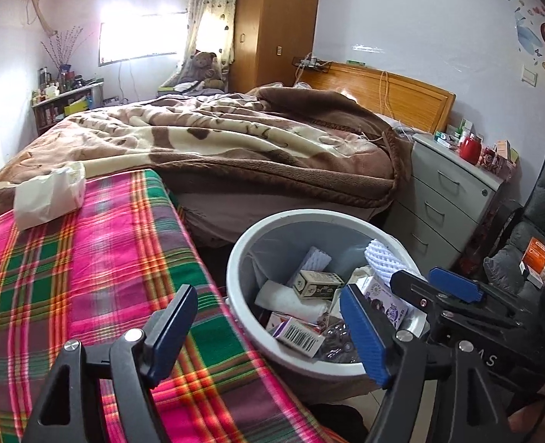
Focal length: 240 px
Question: depth of the plaid-covered table at x=80, y=268
(A) 329 millimetres
(B) 208 millimetres
(C) 132 millimetres
Answer: B

Question: How far does the camera sit from the brown blanket at x=233, y=138?
(A) 283 millimetres
(B) 666 millimetres
(C) 434 millimetres
Answer: B

Question: what depth is the round grey bin at x=271, y=226 at
(A) 658 millimetres
(B) 76 millimetres
(C) 320 millimetres
(D) 156 millimetres
Answer: C

Question: the depth at the surface at x=422, y=251?
(A) 1804 millimetres
(B) 848 millimetres
Answer: B

Question: What's the distance to the surface at x=354, y=242 from the camera position?
(A) 106 millimetres
(B) 59 millimetres
(C) 192 millimetres
(D) 346 millimetres
Answer: D

Question: What distance is the surface at x=464, y=292 from the camera at?
(A) 98 millimetres
(B) 146 millimetres
Answer: B

Question: If you measured straight from the round grey bin at x=271, y=226 to the brown blanket at x=233, y=138 with a ruler, what would you get?
(A) 702 millimetres
(B) 443 millimetres
(C) 177 millimetres
(D) 280 millimetres
Answer: B

